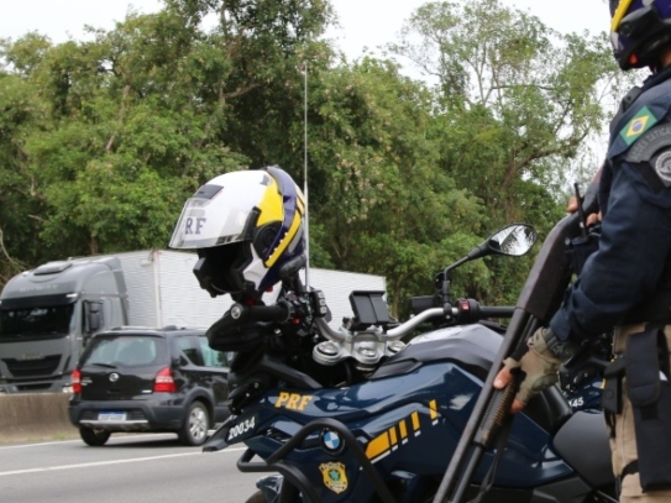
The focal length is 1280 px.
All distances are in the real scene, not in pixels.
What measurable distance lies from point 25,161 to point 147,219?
284 inches

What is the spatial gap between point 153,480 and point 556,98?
102 ft

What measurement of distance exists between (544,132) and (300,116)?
1236 cm

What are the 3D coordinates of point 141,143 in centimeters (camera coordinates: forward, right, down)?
(2840, -423, -236)

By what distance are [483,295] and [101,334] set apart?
22.0m

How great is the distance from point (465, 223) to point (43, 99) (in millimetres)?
12399

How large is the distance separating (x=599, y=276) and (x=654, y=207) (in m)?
0.21

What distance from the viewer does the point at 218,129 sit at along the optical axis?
2960 centimetres

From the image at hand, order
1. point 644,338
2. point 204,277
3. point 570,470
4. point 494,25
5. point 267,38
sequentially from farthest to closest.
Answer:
point 494,25 > point 267,38 > point 204,277 > point 570,470 > point 644,338

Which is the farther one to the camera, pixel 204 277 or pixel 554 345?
pixel 204 277

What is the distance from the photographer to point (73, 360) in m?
23.6

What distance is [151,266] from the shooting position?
23532 mm

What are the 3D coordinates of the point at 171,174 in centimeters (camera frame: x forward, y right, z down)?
(2918, -368, -173)

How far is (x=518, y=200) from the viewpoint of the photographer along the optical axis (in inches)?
1641

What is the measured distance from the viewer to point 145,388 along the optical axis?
55.1 ft

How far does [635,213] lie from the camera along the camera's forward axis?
290cm

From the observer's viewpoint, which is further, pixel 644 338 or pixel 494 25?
pixel 494 25

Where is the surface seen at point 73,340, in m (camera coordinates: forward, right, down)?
(23.44, -4.68, 1.59)

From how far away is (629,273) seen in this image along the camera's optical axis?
9.52 feet

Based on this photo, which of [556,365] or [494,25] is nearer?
[556,365]

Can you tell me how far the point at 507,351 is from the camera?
3.43m

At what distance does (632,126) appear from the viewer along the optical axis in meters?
2.97

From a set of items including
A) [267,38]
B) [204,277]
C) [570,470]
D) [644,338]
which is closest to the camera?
[644,338]
